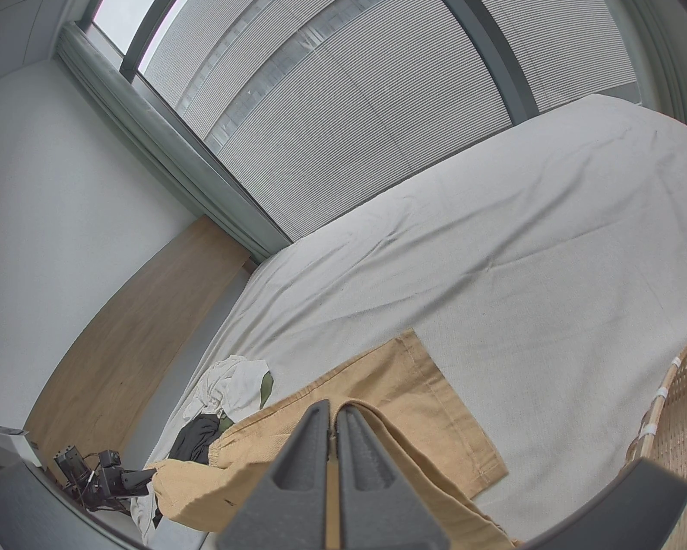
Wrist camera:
additional distance the spot at pixel (x=291, y=195) beyond the spot at pixel (x=313, y=393) (millimeters): 829
the spot at pixel (x=344, y=230) distance from the spot at pixel (x=397, y=138) (millimeters): 503
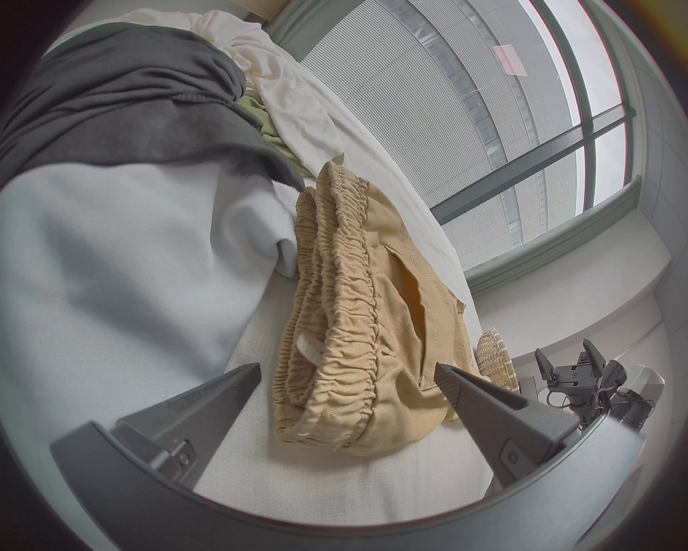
additional distance the spot at pixel (x=497, y=295) beyond the spot at pixel (x=399, y=343) (millimeters): 1487
the spot at pixel (x=497, y=295) distance from the spot at pixel (x=233, y=175) (millimeters): 2259
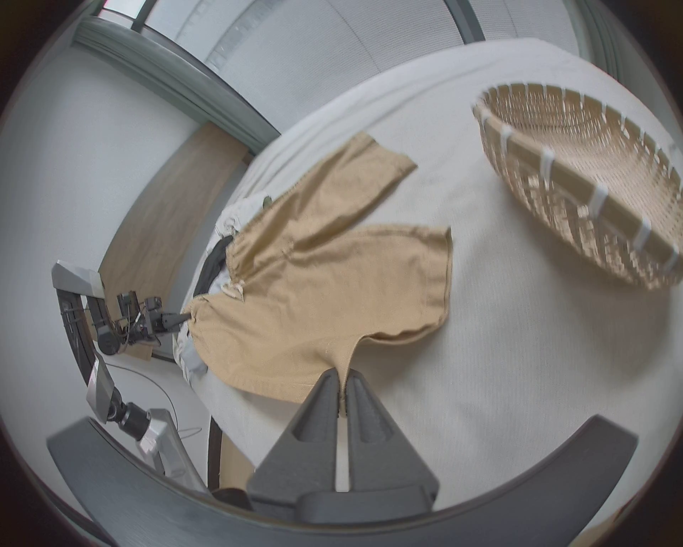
the spot at pixel (x=374, y=269) distance from the spot at pixel (x=360, y=185) (millimeters): 162
